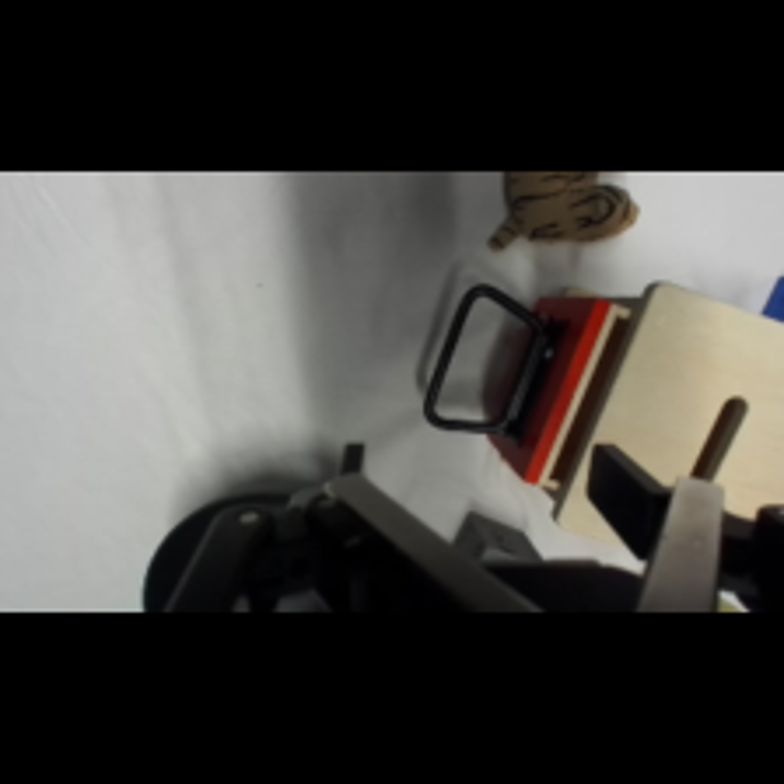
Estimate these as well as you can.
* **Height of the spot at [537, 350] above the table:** 2.4 inches
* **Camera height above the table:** 13.2 inches
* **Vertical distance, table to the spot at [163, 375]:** 0.0 inches
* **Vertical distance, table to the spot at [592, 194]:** 2.9 inches
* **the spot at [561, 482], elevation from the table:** 3.9 inches
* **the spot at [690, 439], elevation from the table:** 4.3 inches
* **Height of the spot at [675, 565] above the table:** 10.6 inches
